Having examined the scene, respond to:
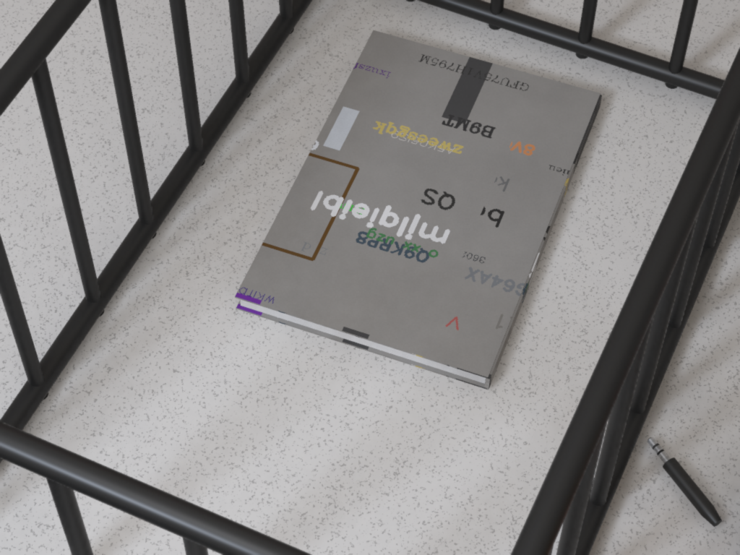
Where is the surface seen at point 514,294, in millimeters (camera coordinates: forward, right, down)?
(759, 67, 8)

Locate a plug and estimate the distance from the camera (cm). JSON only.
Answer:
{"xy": [686, 485], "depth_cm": 70.6}

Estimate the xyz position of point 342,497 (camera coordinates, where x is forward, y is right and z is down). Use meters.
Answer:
(0.709, -0.012, 0.096)

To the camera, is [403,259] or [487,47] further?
[487,47]

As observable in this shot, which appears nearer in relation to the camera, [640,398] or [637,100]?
[640,398]

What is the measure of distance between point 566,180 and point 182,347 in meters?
0.206

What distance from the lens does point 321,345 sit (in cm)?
75.5

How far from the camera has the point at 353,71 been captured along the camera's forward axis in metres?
0.840

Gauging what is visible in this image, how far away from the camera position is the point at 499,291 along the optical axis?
76.0 cm

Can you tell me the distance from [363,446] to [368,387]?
0.100ft

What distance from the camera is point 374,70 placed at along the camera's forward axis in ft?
2.757

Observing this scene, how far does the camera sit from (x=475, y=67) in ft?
2.762

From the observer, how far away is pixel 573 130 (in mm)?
817

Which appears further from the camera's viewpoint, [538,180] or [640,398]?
[538,180]

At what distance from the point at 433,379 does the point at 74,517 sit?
0.241 metres

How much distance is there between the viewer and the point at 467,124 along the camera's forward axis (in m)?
0.819

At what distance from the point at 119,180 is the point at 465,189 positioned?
172mm

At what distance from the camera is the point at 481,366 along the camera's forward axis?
73.6cm
